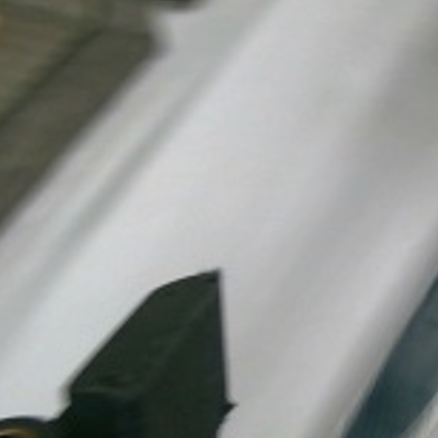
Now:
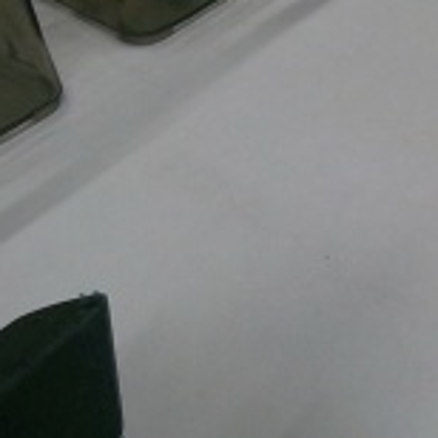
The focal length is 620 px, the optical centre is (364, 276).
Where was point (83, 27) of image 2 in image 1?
out of view
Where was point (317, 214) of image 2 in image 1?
out of view
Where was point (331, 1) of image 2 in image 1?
[108, 193]
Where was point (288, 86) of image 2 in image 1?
[75, 329]
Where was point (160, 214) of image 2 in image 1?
out of view
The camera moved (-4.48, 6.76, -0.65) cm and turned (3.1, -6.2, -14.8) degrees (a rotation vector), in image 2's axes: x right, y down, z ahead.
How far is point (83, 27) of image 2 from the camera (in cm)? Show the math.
In image 1: out of view, so can't triangulate
Estimated depth: about 21.1 cm
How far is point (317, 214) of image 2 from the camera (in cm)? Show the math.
In image 1: out of view, so can't triangulate
Estimated depth: about 16.8 cm
